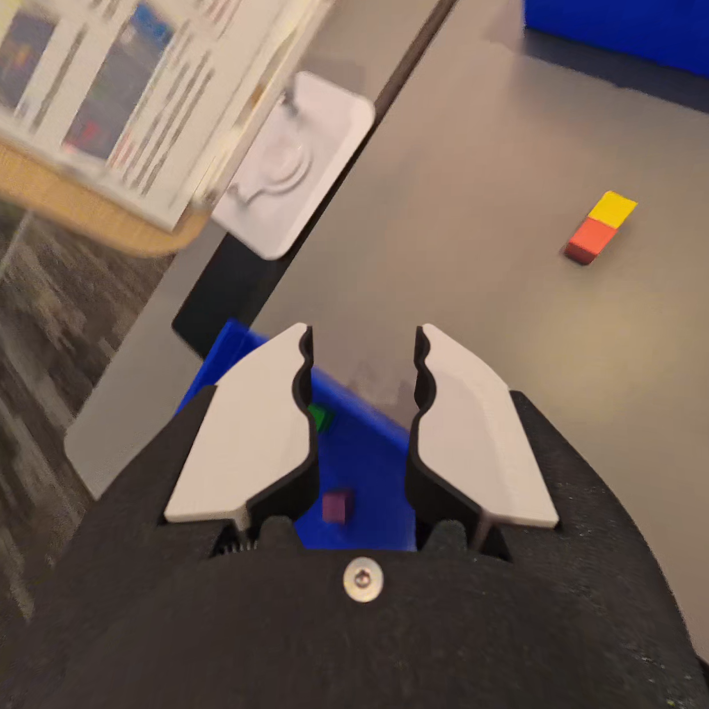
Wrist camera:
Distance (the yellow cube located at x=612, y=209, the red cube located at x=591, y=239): 2.9cm.
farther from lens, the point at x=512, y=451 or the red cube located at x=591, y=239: The red cube located at x=591, y=239.
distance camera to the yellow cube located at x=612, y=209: 26.5cm.
